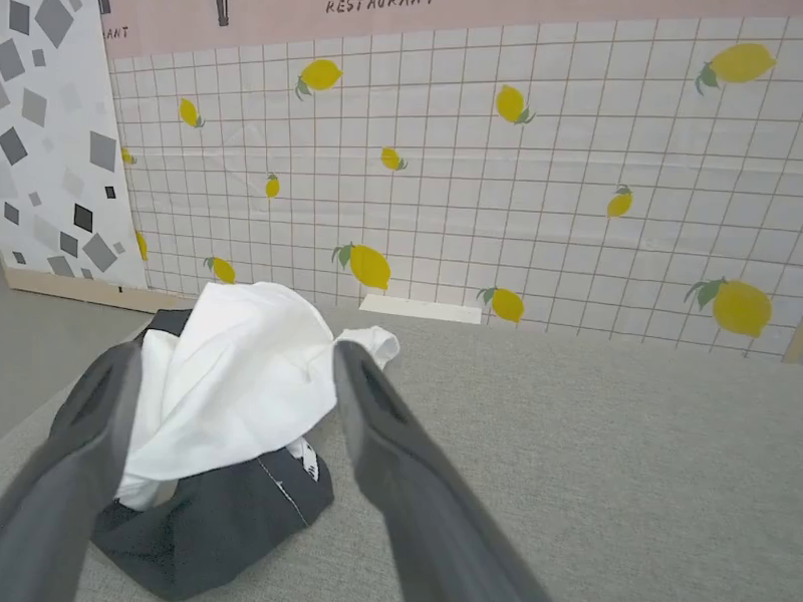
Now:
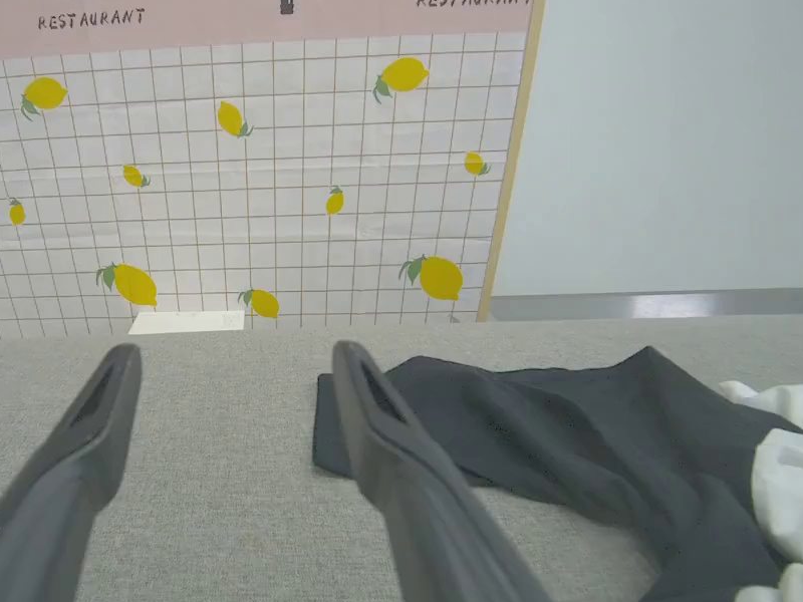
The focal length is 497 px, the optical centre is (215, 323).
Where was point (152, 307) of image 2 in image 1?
[382, 290]
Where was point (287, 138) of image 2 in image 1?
[574, 128]
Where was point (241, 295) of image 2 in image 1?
[481, 292]
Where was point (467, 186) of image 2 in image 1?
out of view
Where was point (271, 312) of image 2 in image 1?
[513, 315]
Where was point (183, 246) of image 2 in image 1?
[428, 233]
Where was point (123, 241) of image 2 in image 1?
[367, 222]
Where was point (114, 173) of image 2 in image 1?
[372, 154]
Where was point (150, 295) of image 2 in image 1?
[382, 278]
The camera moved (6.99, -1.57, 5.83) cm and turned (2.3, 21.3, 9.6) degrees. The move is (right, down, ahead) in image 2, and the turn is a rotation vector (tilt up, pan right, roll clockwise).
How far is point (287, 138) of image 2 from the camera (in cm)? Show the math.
Same point in image 1: (574, 128)
Lens distortion: too large to triangulate
Estimated depth ≈ 85.8 cm
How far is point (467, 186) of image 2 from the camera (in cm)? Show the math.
Same point in image 1: out of view, so can't triangulate
Estimated depth ≈ 86.8 cm
